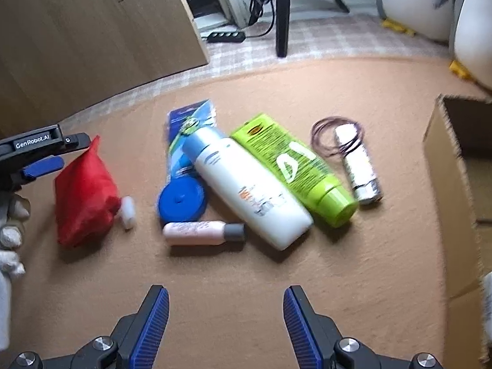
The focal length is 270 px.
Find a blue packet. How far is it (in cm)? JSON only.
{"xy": [187, 119], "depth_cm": 31.0}
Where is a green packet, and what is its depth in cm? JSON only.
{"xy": [295, 165], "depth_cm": 23.4}
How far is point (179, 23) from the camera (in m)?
0.314
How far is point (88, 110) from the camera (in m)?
0.445
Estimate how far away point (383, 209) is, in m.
0.204
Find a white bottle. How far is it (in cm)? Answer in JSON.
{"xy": [234, 175], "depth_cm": 23.1}
